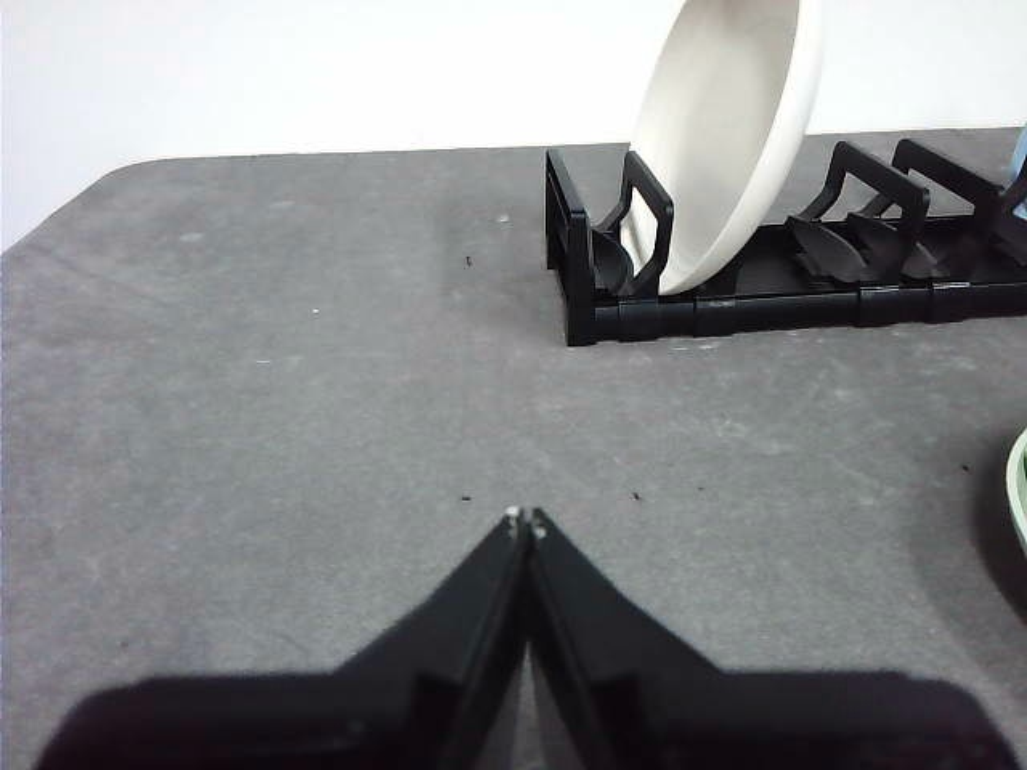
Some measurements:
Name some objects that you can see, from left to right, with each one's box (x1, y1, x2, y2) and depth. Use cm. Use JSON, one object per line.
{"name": "black dish rack", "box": [546, 140, 1027, 346], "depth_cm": 42.5}
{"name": "white plate", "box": [623, 0, 822, 294], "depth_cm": 42.4}

